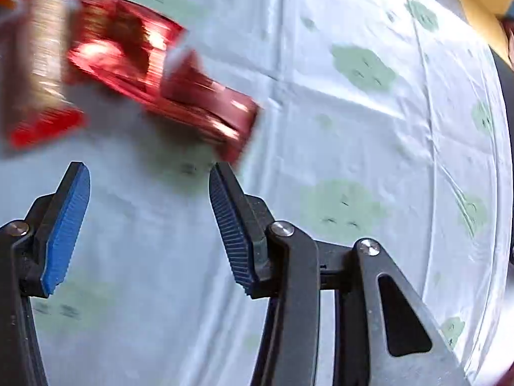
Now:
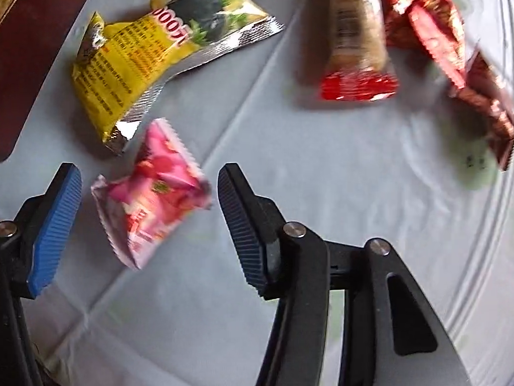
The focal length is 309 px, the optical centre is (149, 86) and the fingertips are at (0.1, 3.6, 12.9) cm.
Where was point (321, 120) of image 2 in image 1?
[16, 161]
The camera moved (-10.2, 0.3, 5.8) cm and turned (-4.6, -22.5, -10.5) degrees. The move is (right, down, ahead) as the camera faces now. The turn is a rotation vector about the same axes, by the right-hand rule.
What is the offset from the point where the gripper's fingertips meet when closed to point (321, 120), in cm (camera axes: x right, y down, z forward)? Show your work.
Same point in image 1: (16, 161)
Lens distortion: too large to triangulate
Estimated depth: about 13.5 cm
Right of the camera: about 8.5 cm
Down from the camera: about 1.7 cm
From the fingertips = (right, down, depth) - fingertips = (8.5, 1.7, 13.5) - (0.1, 3.6, 12.9) = (8.4, -1.9, 0.6) cm
Between the fingers? no
